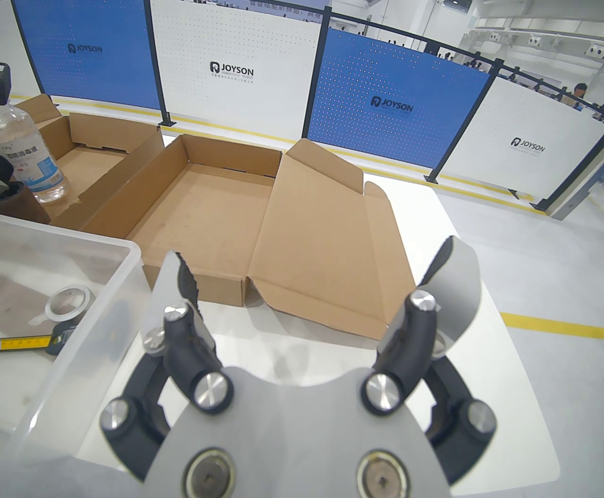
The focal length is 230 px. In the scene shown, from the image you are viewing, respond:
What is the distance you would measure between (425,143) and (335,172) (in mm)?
2258

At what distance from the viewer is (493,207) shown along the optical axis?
222.9 cm

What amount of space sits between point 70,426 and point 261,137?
8.491ft

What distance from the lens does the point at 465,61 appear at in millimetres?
1823

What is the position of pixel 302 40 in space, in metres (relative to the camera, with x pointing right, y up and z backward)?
(0.015, 1.664, -1.809)

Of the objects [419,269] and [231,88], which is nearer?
[419,269]

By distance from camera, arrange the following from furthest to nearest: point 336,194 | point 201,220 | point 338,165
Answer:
point 338,165, point 336,194, point 201,220

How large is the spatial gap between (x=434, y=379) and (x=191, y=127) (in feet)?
9.382

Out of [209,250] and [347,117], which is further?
[347,117]

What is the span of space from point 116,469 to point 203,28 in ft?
8.838

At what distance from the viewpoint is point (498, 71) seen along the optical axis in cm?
172.4

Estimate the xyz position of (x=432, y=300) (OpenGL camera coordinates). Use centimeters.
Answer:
(4.7, -2.2, -7.9)

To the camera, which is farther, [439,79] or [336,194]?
[439,79]

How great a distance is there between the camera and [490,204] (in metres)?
2.258

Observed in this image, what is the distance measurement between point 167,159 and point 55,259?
247mm

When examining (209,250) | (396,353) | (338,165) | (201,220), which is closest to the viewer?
(396,353)

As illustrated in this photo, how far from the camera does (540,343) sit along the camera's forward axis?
4.034ft

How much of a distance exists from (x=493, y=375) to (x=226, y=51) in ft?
8.659

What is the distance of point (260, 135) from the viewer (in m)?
2.423

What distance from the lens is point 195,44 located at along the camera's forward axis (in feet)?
6.247

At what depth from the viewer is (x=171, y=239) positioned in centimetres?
35.3

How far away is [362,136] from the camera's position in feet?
7.520

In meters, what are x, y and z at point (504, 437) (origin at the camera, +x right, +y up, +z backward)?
(0.243, -0.236, -0.240)
